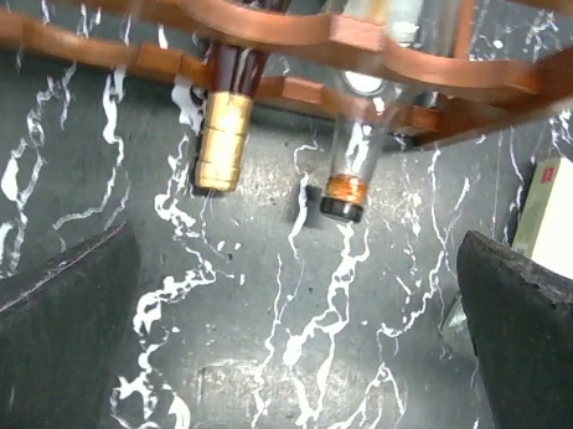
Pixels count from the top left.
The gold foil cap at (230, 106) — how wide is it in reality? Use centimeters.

3cm.

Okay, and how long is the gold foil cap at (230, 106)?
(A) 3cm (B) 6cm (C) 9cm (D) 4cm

B

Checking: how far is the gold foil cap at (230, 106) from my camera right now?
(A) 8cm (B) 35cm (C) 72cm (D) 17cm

B

